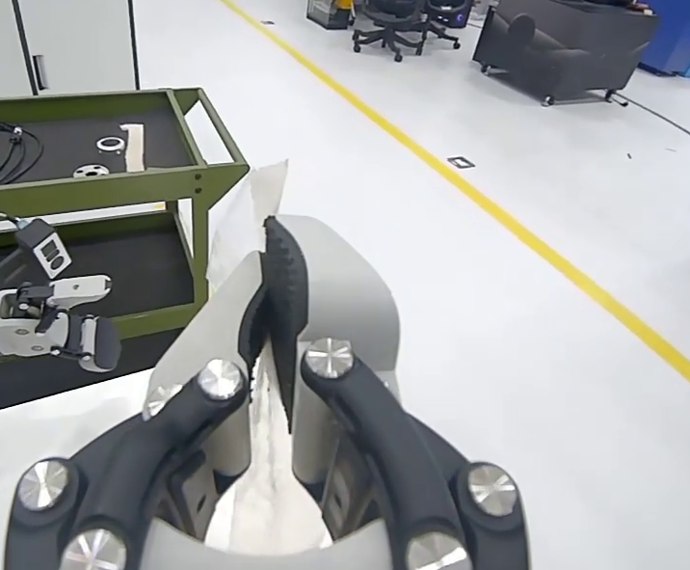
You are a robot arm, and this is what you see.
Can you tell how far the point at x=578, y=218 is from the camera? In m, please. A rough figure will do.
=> 2.2m.
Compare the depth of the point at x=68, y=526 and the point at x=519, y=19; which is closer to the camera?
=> The point at x=68, y=526.
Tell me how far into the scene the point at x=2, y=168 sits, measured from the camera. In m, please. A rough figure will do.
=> 0.7m.
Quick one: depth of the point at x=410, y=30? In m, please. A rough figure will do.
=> 3.6m.
